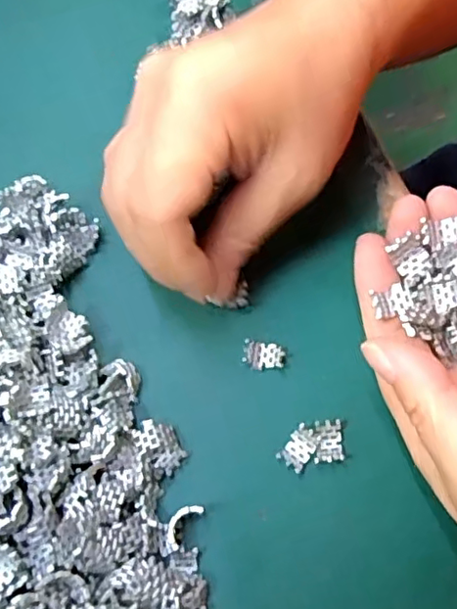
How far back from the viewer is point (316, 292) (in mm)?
253

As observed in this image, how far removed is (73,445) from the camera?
0.735 feet

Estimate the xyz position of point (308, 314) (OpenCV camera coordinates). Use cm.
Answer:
(3.3, 0.4, 24.8)

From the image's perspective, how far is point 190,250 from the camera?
209 millimetres

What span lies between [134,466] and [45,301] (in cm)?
8.1

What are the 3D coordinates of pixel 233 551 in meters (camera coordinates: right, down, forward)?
(0.002, 0.089, 0.211)

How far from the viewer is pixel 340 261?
258 millimetres

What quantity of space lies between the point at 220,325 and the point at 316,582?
10.6cm

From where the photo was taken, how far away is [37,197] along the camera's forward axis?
0.278 metres

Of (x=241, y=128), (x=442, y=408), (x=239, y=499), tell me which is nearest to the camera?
(x=442, y=408)

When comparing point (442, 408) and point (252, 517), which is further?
point (252, 517)

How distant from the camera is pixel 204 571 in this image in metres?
0.208

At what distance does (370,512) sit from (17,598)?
124mm

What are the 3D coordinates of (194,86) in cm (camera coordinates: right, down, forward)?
(-1.0, -6.6, 19.1)

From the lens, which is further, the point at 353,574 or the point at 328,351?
the point at 328,351

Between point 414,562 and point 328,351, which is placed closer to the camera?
point 414,562

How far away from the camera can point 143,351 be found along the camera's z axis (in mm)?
248

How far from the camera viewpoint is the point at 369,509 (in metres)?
0.214

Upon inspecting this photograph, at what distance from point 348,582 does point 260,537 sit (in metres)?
0.035

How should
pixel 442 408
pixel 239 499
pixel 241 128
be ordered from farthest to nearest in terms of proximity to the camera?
pixel 239 499 > pixel 241 128 > pixel 442 408

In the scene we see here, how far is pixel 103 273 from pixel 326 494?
0.132 metres

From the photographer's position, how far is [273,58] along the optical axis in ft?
0.649

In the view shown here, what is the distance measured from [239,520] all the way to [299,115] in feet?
0.471
